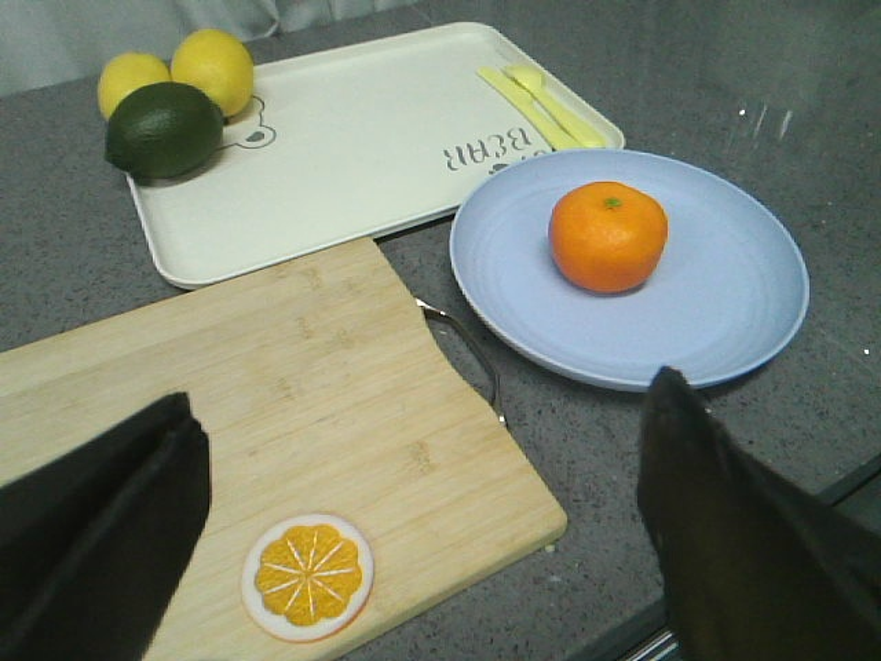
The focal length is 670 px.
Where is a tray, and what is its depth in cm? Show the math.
Pixel: (368, 138)
Edges: (135, 202), (504, 99)
Span in pixels = sqrt((504 - 135)**2 + (202 - 99)**2) = 383 px
True span ~ 32.6 cm
Distance = focal length * true span / span in pixels = 670 * 32.6 / 383 = 57.0 cm
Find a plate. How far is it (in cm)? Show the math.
Pixel: (720, 306)
Edges: (453, 270), (805, 270)
Span in pixels = 805 - 453 = 352 px
True span ~ 21.7 cm
Distance = focal length * true span / span in pixels = 670 * 21.7 / 352 = 41.3 cm
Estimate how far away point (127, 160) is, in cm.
50.3
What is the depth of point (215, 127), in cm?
52.5
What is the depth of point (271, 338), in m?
0.41
